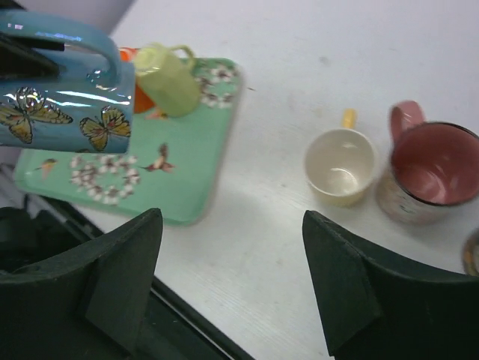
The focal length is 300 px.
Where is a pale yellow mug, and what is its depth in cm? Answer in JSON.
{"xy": [165, 78], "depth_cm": 44.8}
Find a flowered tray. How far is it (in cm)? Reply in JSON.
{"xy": [167, 170], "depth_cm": 50.5}
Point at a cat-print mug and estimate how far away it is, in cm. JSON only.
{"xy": [431, 174], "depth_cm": 37.2}
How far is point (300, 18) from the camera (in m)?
0.520
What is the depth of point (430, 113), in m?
0.406
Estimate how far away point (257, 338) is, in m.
0.387
